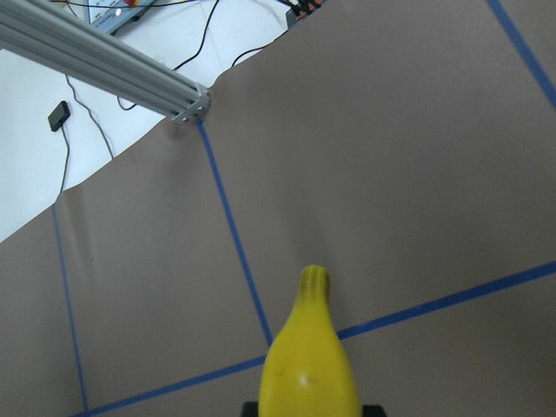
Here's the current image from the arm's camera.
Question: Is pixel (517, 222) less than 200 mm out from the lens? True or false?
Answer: false

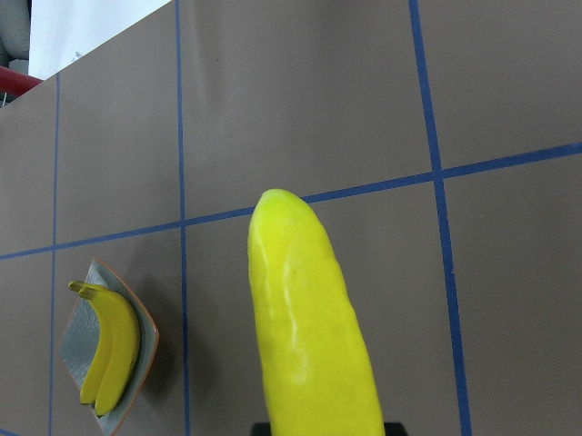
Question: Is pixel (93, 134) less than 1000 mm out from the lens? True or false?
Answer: true

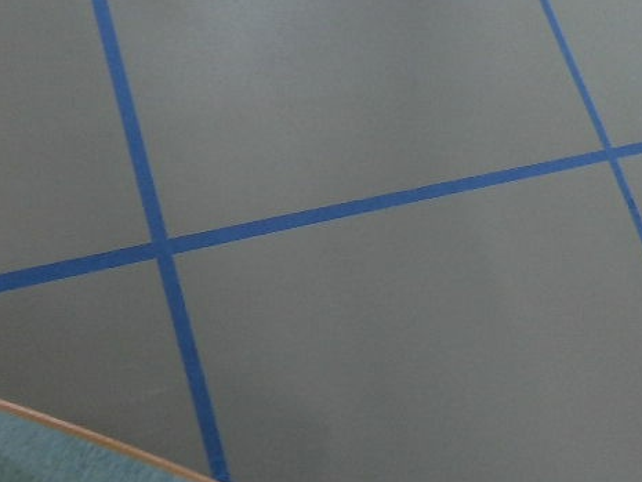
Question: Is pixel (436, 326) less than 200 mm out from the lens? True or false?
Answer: false

